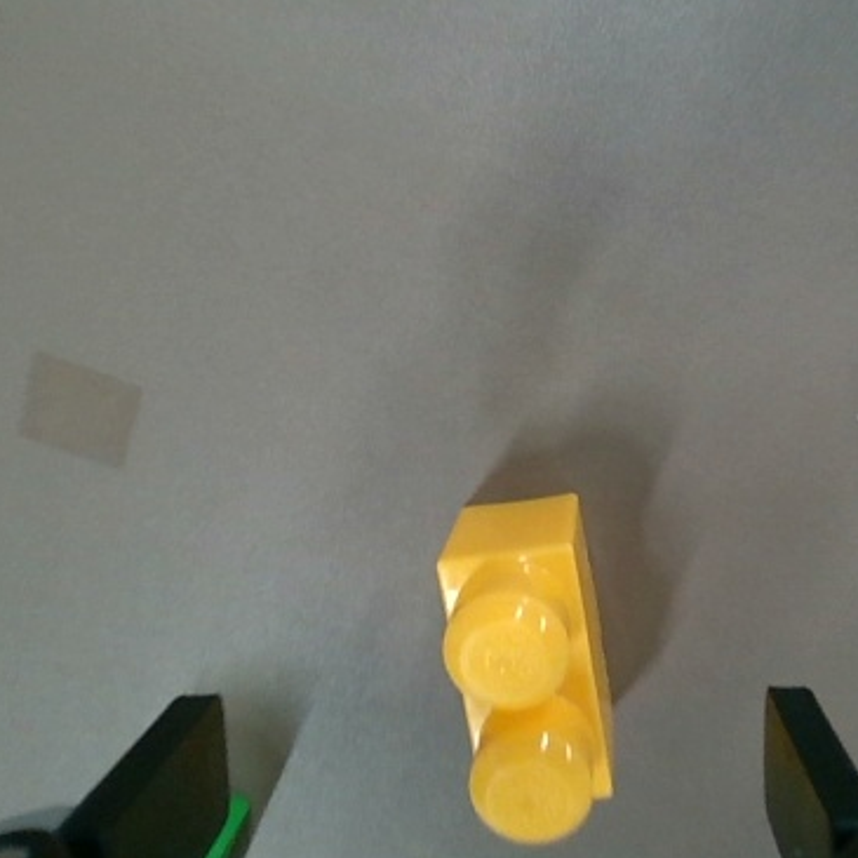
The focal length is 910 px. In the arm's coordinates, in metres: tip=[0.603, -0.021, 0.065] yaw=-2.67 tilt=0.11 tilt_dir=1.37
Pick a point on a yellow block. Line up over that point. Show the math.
Yellow block: at (520, 647)
Going straight down, the gripper lands at: (514, 650)
Gap right in the picture ≈ 0.000 m
Gap up in the picture ≈ 0.001 m
Picture right, in the arm's axes = (cos(yaw), sin(yaw)) = (cos(-2.67), sin(-2.67)) = (-0.891, -0.454)
Picture up, in the arm's axes = (-sin(yaw), cos(yaw)) = (0.454, -0.891)
Move = gap right * picture right + gap up * picture up = 0.000 * (-0.891, -0.454) + 0.001 * (0.454, -0.891) = (0.000, -0.001) m
Goal = tip + move = (0.603, -0.021) + (0.000, -0.001) = (0.603, -0.022) m
Distance to move = sqrt(0.000^2 + (-0.001)^2) = 0.001 m
Lined up already (within 0.02 m)? 0.001 < 0.02, so yes
